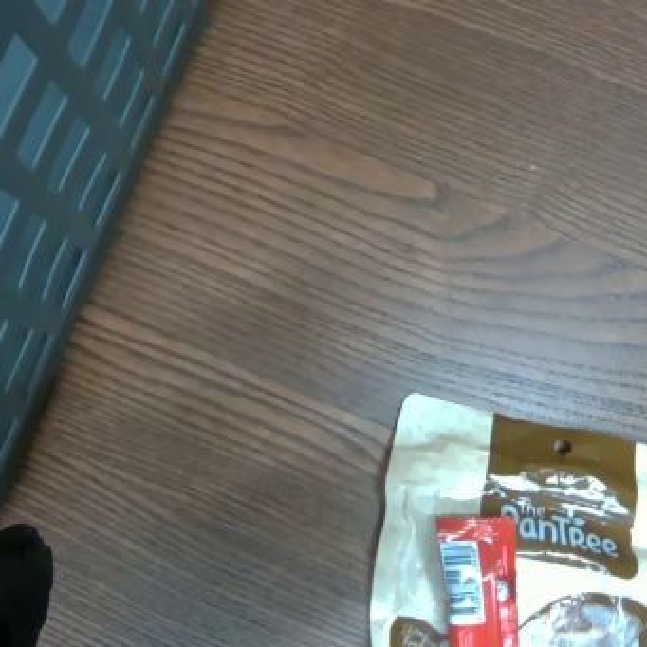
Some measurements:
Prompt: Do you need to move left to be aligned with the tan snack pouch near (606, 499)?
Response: no

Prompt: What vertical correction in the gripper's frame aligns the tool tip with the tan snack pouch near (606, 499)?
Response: down 114 millimeters

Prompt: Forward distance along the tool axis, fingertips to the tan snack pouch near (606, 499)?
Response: around 148 millimeters

